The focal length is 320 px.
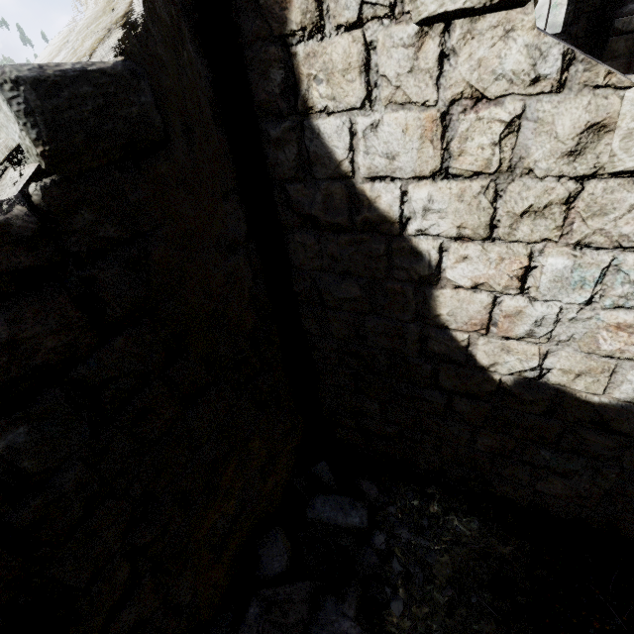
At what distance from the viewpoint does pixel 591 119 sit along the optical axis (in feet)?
6.08

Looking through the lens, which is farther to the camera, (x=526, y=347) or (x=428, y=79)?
(x=526, y=347)

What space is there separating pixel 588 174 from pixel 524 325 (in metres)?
1.25

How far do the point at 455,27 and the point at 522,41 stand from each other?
383 mm

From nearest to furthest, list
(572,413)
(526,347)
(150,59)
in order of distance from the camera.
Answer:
(150,59)
(526,347)
(572,413)

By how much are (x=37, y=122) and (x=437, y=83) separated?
224cm

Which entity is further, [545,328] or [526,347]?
[526,347]

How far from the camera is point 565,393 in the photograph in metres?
3.04

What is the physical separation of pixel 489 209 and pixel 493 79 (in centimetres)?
80

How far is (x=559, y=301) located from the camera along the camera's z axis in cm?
255

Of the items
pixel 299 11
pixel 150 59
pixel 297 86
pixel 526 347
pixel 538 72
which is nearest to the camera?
pixel 538 72

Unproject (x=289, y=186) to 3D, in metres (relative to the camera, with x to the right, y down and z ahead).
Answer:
(-0.25, -1.20, 2.92)

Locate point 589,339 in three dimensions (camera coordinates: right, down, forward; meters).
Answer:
(2.26, 0.18, 2.63)

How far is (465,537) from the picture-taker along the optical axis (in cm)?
434

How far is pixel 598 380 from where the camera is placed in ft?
9.24

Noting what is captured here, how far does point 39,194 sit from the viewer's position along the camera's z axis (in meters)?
1.59

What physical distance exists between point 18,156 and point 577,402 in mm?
4521

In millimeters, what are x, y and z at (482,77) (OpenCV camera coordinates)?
(1014, -1462, 1938)

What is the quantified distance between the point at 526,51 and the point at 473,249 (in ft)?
4.07

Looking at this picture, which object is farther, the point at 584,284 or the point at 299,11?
the point at 584,284

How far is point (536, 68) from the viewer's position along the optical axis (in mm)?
1821

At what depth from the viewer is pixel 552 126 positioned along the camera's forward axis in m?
1.94

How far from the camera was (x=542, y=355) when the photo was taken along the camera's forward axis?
9.49 ft
